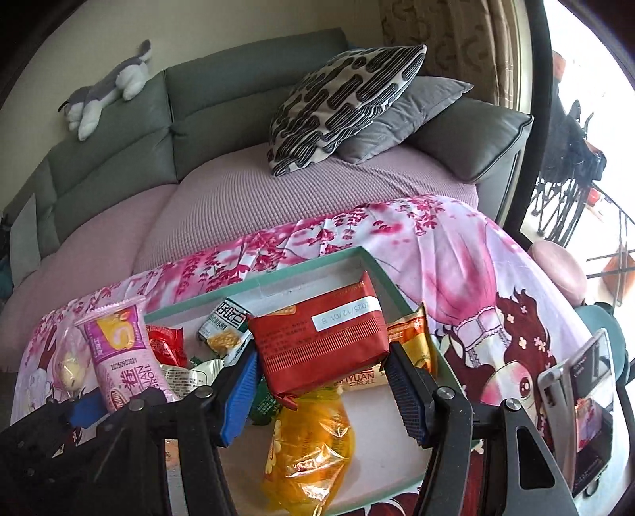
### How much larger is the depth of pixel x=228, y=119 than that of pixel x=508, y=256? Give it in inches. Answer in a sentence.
It's 16.9 inches farther away.

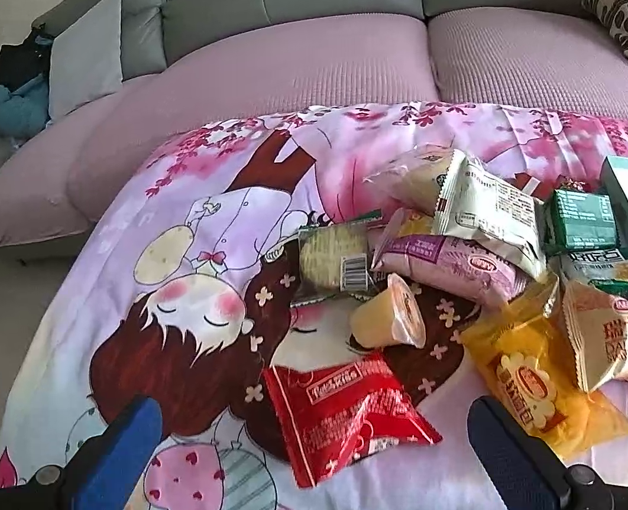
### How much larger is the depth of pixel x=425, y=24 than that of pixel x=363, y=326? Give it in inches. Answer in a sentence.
It's 22.6 inches farther away.

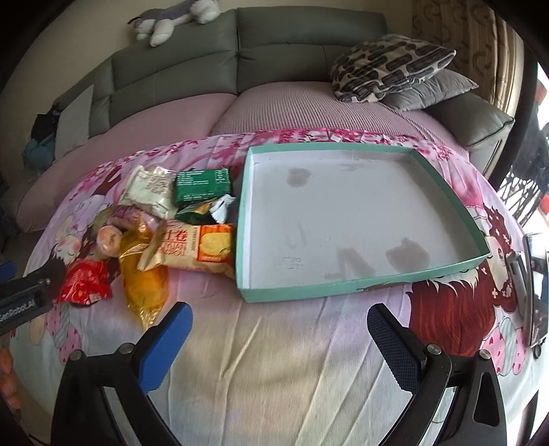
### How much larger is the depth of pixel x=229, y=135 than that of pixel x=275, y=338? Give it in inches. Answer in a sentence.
It's 9.9 inches farther away.

